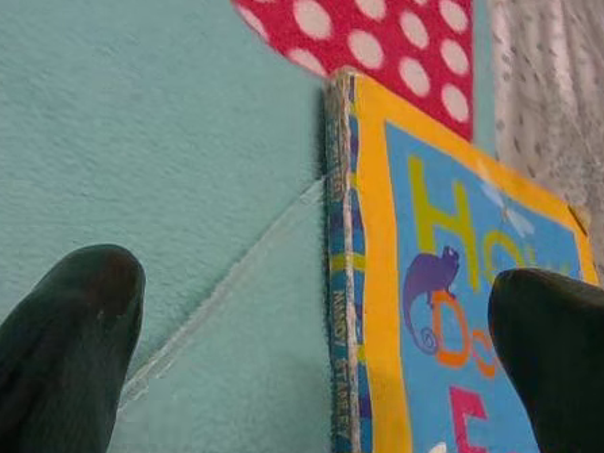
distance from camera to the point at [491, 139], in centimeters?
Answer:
24.6
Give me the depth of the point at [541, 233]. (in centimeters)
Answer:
22.7
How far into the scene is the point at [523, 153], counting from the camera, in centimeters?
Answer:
26.0
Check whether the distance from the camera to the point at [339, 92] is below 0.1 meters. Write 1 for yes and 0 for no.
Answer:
0
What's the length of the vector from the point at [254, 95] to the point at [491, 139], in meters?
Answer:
0.124
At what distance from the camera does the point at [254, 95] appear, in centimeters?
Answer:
17.1
